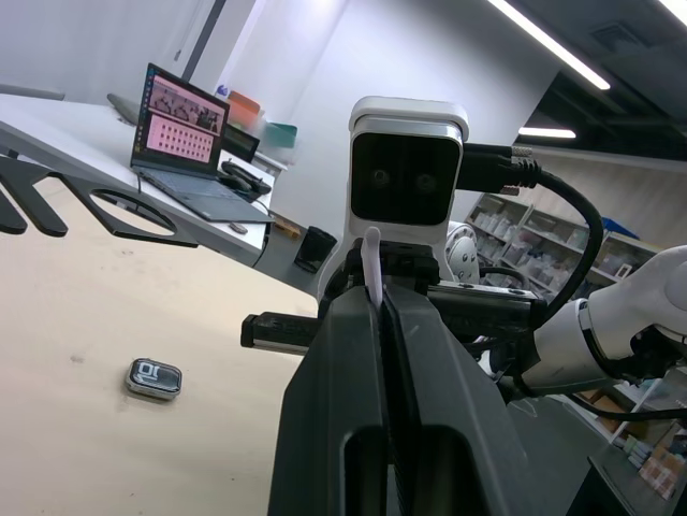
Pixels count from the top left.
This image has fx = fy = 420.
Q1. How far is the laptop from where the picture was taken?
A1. Approximately 100.5 centimetres.

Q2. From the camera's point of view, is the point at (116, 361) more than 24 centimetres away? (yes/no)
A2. Yes.

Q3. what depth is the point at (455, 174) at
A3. Approximately 16.6 centimetres.

